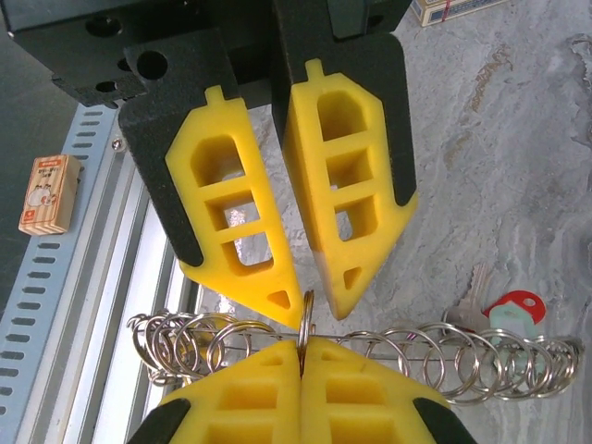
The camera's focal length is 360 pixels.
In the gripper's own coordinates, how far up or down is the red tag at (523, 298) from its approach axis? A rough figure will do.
down: 58 mm

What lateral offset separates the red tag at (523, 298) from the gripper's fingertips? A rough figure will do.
right: 131 mm

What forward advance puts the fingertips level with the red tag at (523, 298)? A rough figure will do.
approx. 101 mm

